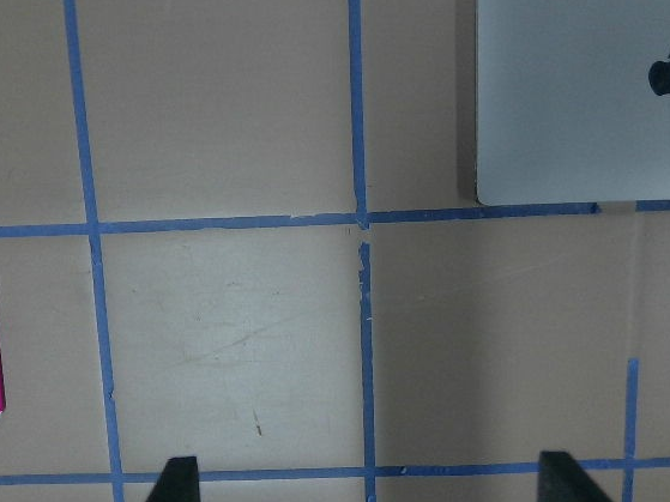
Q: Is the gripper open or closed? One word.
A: Open
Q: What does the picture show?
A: A pale surface marked with a grid of blue lines, with a flat grey-blue object at the top right and dark gripper tips at the bottom edge.
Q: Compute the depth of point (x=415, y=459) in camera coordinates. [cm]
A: It's roughly 51.1 centimetres from the lens.
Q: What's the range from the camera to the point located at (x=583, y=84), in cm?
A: Roughly 46.1 centimetres from the viewpoint.
